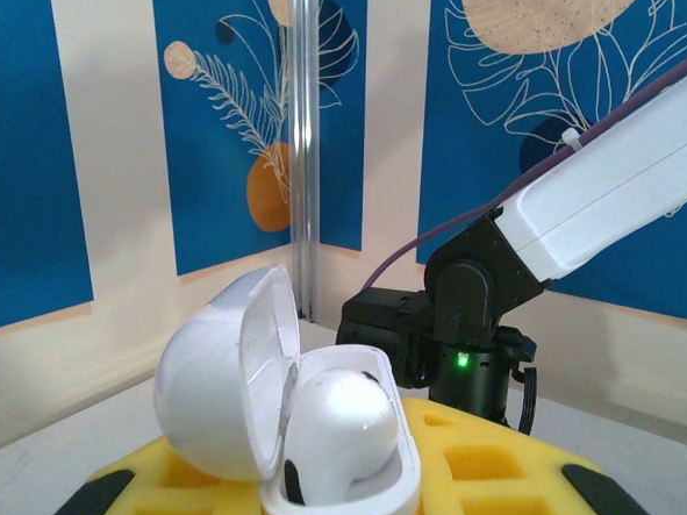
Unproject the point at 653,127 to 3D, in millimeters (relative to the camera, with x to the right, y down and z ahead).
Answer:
(160, -67, 232)

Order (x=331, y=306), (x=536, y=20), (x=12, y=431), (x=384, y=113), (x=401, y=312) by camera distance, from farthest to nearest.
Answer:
(x=331, y=306) > (x=384, y=113) > (x=536, y=20) > (x=12, y=431) > (x=401, y=312)

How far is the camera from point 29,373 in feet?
1.790

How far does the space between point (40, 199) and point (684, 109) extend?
0.600 metres

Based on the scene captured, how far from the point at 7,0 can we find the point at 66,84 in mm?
91

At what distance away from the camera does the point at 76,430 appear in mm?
540

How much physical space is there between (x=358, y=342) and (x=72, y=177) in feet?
1.394

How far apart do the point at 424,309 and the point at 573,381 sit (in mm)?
452

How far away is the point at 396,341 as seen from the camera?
1.090ft

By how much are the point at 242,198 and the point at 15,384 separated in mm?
405

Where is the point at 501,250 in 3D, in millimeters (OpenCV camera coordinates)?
(95, -4, 274)

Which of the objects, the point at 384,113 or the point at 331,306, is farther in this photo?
the point at 331,306

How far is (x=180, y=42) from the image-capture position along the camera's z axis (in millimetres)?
627

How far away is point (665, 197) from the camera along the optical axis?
236mm

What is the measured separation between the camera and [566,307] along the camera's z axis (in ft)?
2.097

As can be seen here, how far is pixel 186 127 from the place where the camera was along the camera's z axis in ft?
2.162

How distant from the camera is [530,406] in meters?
0.305

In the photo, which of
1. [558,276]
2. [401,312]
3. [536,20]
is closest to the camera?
[558,276]

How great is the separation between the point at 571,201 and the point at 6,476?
0.581 m

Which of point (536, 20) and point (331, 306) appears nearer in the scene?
point (536, 20)

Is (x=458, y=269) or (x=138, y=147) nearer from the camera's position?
(x=458, y=269)

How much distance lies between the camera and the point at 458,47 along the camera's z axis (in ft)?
2.141

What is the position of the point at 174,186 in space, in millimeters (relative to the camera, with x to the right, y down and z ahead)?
(-245, -103, 660)
